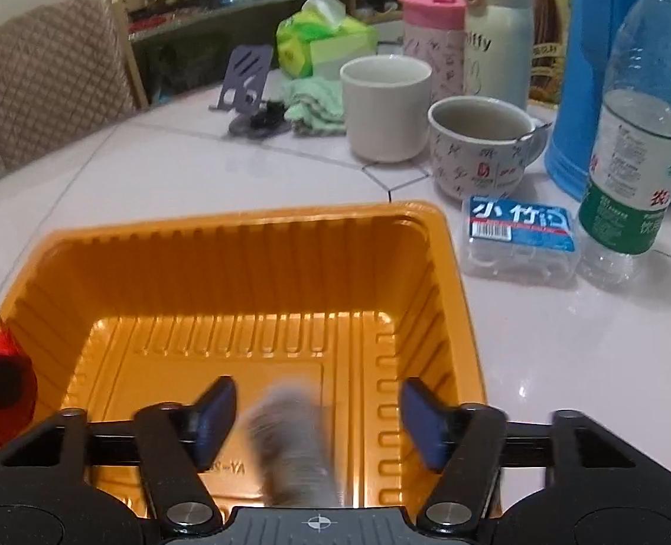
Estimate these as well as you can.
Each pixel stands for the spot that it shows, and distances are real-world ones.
The Euclidean distance from the spot at column 608, row 499 to the spot at column 507, row 222 measures 264 mm.
Measured from the camera, the spot at column 507, row 222 sits behind the spot at column 437, row 327 by 89 mm.
Of the pair the spot at column 9, row 343 and the spot at column 608, row 499, the one farther out is the spot at column 9, row 343.
The distance from the spot at column 9, row 343 to the spot at column 54, row 315 is 105 mm.
The vector from the spot at column 437, row 327 to the spot at column 166, row 229 has a length of 172 mm.
Of the spot at column 39, row 459 and the spot at column 166, row 229, the lower depth value goes to the spot at column 39, row 459.
